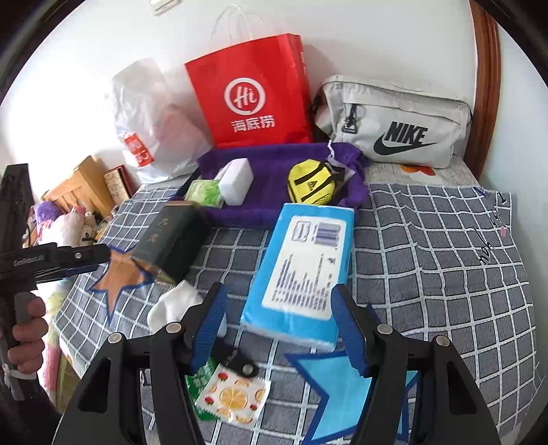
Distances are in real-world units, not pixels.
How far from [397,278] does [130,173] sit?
3.239 feet

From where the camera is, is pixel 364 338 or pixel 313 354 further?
pixel 313 354

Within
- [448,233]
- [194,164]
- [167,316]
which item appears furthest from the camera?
[194,164]

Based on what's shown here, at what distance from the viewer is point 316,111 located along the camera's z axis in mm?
414

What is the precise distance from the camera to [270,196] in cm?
36.6

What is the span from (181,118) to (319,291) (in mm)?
481

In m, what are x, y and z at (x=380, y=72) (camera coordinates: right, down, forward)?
(0.243, -0.382, 0.349)

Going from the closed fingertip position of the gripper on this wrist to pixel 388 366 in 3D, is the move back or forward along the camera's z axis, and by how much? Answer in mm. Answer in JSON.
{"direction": "back", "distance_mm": 76}

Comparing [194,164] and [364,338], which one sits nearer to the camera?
[364,338]

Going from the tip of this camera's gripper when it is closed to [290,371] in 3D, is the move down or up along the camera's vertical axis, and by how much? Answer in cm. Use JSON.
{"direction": "down", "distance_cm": 10.7}

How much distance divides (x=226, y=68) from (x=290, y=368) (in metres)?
0.495

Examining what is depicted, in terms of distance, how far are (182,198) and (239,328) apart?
0.280m

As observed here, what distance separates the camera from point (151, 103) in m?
0.326

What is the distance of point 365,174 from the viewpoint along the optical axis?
0.377 meters

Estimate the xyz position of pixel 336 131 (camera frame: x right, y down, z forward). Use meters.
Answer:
(0.121, -0.213, 0.395)

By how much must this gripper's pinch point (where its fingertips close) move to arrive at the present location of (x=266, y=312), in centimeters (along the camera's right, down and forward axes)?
(-1.2, 3.5, 5.2)

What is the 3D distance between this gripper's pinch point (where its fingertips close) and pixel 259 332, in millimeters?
96

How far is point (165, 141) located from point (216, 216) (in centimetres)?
24.7

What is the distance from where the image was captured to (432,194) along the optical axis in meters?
0.307

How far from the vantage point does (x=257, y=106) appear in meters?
0.373

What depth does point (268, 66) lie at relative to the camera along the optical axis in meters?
0.304

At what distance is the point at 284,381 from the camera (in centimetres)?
17.9

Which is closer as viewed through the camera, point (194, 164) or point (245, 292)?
point (245, 292)

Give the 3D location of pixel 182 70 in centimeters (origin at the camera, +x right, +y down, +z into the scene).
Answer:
(-26.3, -44.3, 40.2)

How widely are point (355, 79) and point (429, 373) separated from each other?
43.7 centimetres

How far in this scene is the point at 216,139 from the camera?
0.458 metres

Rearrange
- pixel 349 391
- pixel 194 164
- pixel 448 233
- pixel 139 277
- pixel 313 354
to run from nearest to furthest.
pixel 349 391, pixel 313 354, pixel 448 233, pixel 139 277, pixel 194 164
